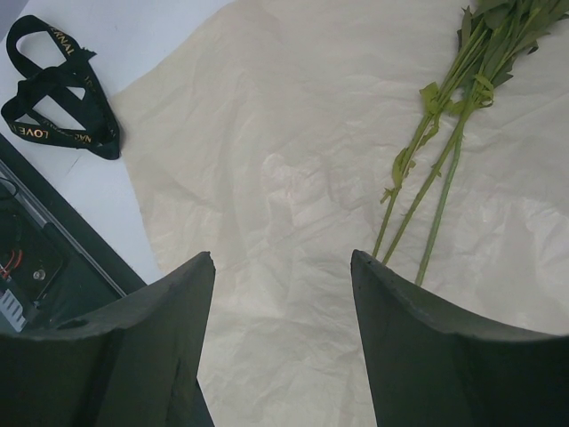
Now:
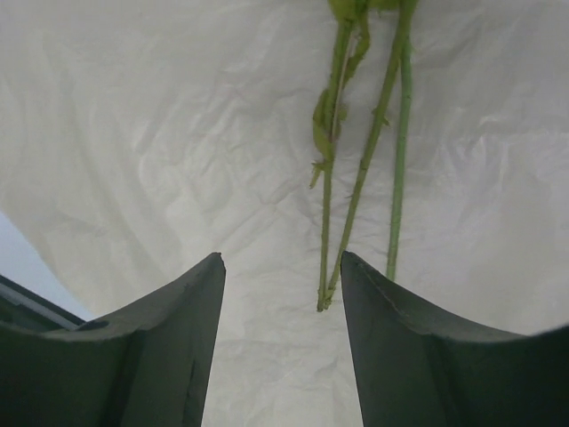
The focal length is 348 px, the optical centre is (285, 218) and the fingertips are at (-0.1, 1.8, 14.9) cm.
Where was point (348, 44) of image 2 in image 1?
[426, 126]
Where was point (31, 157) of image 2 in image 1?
[178, 139]
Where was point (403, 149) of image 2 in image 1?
[446, 193]
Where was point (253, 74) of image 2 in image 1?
[362, 129]
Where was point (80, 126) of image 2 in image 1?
[232, 128]
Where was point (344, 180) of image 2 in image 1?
[403, 205]
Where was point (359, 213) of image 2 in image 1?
[407, 229]
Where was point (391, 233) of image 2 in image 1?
[426, 248]
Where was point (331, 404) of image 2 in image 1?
[343, 390]
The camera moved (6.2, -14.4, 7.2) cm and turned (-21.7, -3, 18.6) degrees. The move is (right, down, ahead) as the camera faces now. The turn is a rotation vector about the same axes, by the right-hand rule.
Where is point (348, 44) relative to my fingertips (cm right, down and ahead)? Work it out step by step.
Same point in image 1: (426, 126)
Lens distortion: small
With the camera's turn undone = (426, 126) rotated by (21.7, 3, -18.6) degrees = (412, -102)
Disparity in y = -102 - 44 = -146 px
Pixels from centre = -102 - 218 = -320 px
Depth = (focal length · move down - pixels from centre · move ahead) / disparity = (348 · (-14.4) - (-320) · 7.2) / (-146) = (-5011.2 - (-2304)) / (-146) = -2707.2 / (-146) = 18.5 cm
Right of the camera = (x - centre x) · depth / focal length = (348 - 285) · 18.5 / 348 = 3.3 cm
Down from the camera = (y - centre y) · depth / focal length = (44 - 218) · 18.5 / 348 = -9.2 cm
Offset = (right, down, depth) - fingertips = (3.3, -9.2, 18.5) - (-0.1, 1.8, 14.9) = (3.4, -11.0, 3.6) cm
Between the fingers? no
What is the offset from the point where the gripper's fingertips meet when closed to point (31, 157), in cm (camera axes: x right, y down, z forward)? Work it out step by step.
Same point in image 1: (178, 139)
Lens distortion: small
With the camera's turn undone = (178, 139) rotated by (21.7, 3, -18.6) degrees = (137, 29)
Disparity in y = 29 - 157 = -128 px
Pixels from centre = 29 - 218 = -189 px
Depth = (focal length · move down - pixels from centre · move ahead) / disparity = (348 · (-14.4) - (-189) · 7.2) / (-128) = (-5011.2 - (-1360.8)) / (-128) = -3650.4 / (-128) = 28.5 cm
Right of the camera ≈ -21.1 cm
Down from the camera ≈ -5.1 cm
Offset = (right, down, depth) - fingertips = (-21.1, -5.1, 28.5) - (-0.1, 1.8, 14.9) = (-21.0, -6.9, 13.6) cm
Between the fingers? no
